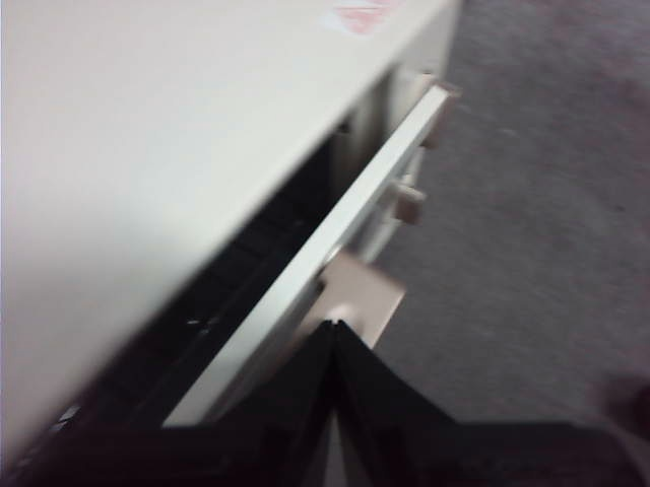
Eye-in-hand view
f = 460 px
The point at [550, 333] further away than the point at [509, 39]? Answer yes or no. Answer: No
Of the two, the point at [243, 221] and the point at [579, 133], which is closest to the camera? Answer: the point at [243, 221]
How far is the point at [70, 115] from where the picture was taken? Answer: Depth: 15.4 centimeters.
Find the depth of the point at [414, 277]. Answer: Around 35.2 centimeters.
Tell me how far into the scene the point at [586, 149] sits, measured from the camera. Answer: 42.1 centimeters.
